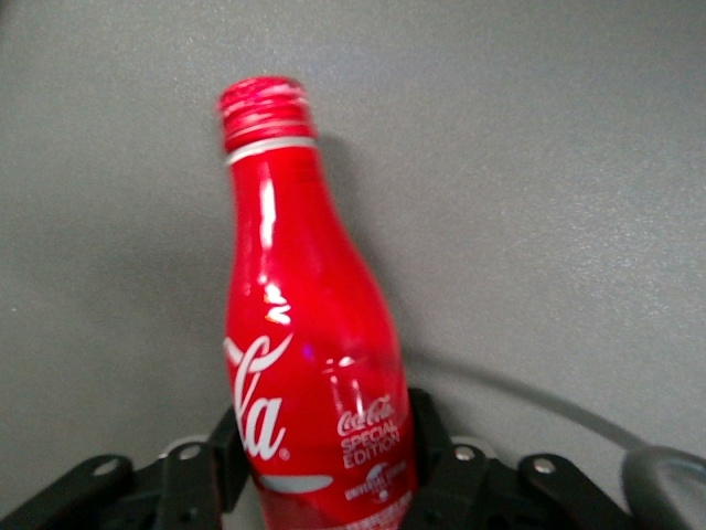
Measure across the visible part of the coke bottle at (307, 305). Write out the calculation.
True span: about 4.4 cm
Edges: (226, 320), (379, 293)
Apparent span = sqrt((379 - 226)^2 + (320 - 293)^2) = 155 px
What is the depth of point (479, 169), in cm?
15.1
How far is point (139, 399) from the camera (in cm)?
16.6
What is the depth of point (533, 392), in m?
0.15
